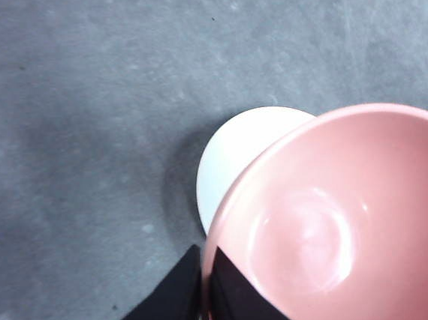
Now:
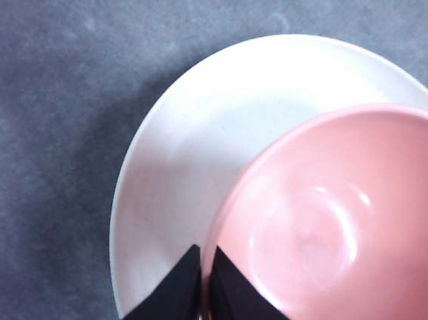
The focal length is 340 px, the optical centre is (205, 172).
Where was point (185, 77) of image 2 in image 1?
[228, 122]
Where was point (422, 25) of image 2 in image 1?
[350, 104]
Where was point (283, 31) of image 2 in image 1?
[274, 104]
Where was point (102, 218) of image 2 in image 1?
[186, 184]
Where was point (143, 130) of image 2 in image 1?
[209, 144]
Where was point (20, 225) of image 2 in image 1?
[151, 183]
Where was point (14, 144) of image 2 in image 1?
[148, 147]
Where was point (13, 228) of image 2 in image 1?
[148, 184]
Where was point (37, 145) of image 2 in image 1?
[158, 148]
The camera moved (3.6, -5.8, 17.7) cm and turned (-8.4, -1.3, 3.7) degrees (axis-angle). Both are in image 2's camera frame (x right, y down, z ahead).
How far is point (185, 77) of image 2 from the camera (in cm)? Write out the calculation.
Match in image 1: (228, 122)
Lens distortion: small
Corrected for the turn = (228, 122) rotated by (8.4, 1.3, -3.7) degrees = (232, 68)
Shift in x = 232 − 185 = 47 px
Pixels from centre = 232 − 205 = 27 px
Depth = (focal length × move right − pixels from centre × move ahead) ÷ shift = (340 × 3.6 − 27 × 17.7) ÷ 47 = (1224 − 477.9) ÷ 47 = 746.1 ÷ 47 = 15.9 cm
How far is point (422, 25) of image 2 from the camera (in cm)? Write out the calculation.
Match in image 1: (350, 104)
Lens distortion: small
Corrected for the turn = (350, 104) rotated by (8.4, 1.3, -3.7) degrees = (359, 39)
Shift in x = 359 − 422 = -63 px
Pixels from centre = 359 − 205 = 154 px
Depth = (focal length × move right − pixels from centre × move ahead) ÷ shift = (340 × 3.6 − 154 × 17.7) ÷ (-63) = (1224 − 2725.8) ÷ (-63) = -1501.8 ÷ (-63) = 23.8 cm
